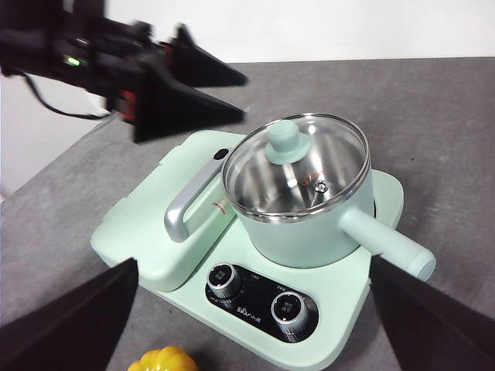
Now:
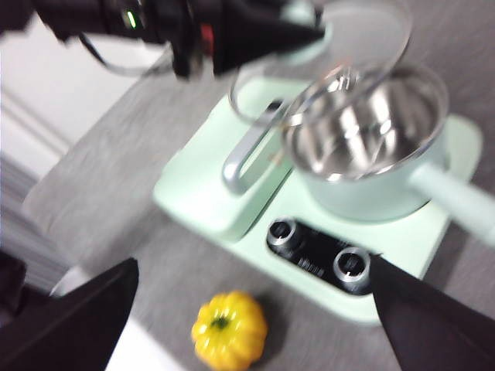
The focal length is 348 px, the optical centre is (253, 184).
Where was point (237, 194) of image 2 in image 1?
[179, 238]
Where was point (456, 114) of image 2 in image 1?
[382, 170]
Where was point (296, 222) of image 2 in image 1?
[236, 267]
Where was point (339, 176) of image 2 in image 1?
[276, 218]
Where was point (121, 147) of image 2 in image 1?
[64, 196]
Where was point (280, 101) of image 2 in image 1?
[226, 150]
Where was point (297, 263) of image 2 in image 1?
[235, 312]
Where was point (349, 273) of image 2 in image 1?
[285, 319]
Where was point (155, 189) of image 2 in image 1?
[93, 235]
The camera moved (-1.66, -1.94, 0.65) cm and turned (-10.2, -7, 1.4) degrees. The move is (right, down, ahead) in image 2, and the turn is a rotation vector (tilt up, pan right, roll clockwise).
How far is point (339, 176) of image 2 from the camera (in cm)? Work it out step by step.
Match in image 1: (276, 218)
Lens distortion: small
With the camera's turn undone = (276, 218) rotated by (10.2, 7, -1.4) degrees = (319, 155)
Parallax in y = 155 - 176 = -21 px
Pixels from centre = 155 - 184 = -29 px
Depth = (focal length × move down - pixels from centre × move ahead) / parallax = (348 × (-1.94) - (-29) × 0.65) / (-21) = (-675.12 - (-18.85)) / (-21) = -656.27 / (-21) = 31.3 cm
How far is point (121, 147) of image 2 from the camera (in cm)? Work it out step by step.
Match in image 1: (64, 196)
Lens distortion: small
With the camera's turn undone = (64, 196) rotated by (10.2, 7, -1.4) degrees = (114, 139)
Parallax in y = 139 - 147 = -8 px, too small to triangulate
Depth by eye ≈ 75.2 cm
